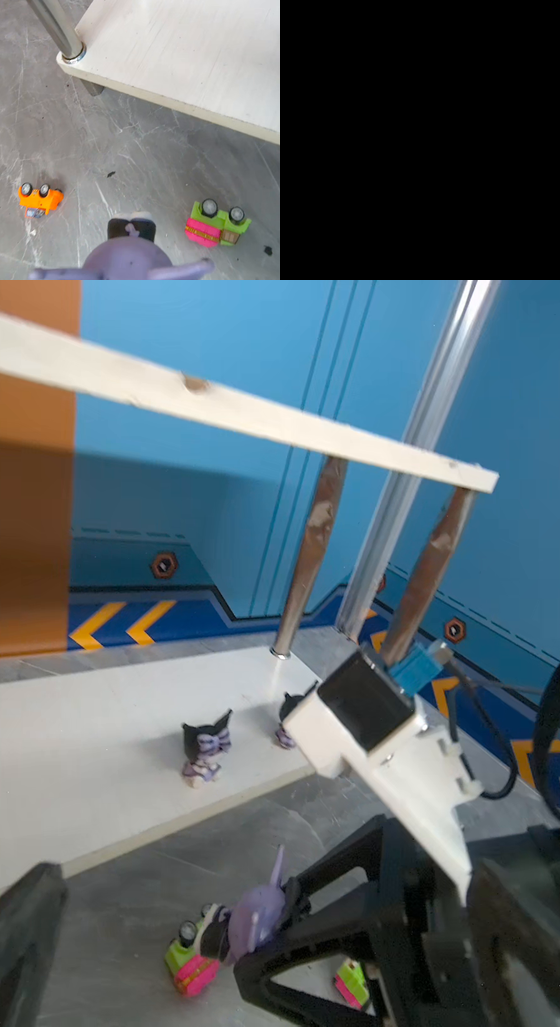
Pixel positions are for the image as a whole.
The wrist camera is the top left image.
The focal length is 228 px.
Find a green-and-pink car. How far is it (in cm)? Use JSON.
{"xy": [217, 224], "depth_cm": 19.4}
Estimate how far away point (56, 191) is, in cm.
26.0
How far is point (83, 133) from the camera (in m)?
0.299
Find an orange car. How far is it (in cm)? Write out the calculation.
Location: (41, 199)
Endpoints: (19, 200), (62, 200)
Size in pixels = 62 - 19 = 43 px
Physical size: about 4.6 cm
Depth = focal length * physical size / size in pixels = 228 * 4.6 / 43 = 24.4 cm
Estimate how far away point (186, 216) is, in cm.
22.7
